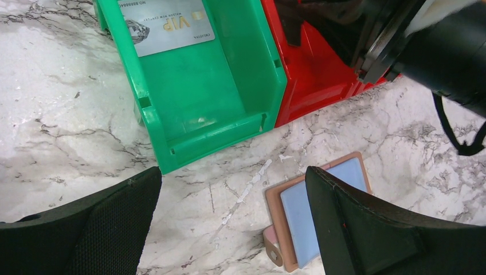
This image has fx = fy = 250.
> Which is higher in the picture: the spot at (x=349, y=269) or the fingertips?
The fingertips are higher in the picture.
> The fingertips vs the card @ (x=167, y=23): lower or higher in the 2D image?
In the 2D image, the fingertips appear lower than the card @ (x=167, y=23).
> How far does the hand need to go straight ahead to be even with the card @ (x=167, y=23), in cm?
Close to 16.7 centimeters.
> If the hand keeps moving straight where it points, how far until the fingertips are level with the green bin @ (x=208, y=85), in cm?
The green bin @ (x=208, y=85): 13.2 centimeters.
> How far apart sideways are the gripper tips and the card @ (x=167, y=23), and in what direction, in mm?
69 millimeters left, roughly.
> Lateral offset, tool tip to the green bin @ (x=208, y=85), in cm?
3.1 centimeters left, more or less.
